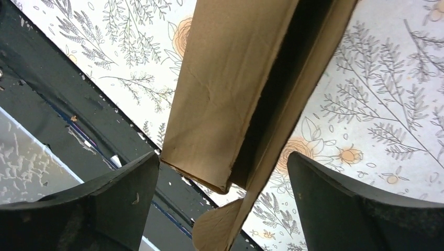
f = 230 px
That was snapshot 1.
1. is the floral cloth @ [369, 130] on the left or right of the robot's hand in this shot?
right
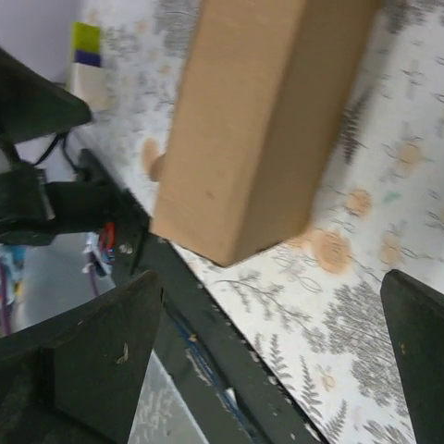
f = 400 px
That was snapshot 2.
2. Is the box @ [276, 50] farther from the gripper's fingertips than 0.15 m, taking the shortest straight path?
no
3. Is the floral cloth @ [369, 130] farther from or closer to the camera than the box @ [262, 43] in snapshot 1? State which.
farther
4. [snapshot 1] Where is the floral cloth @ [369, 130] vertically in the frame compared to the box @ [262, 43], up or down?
down
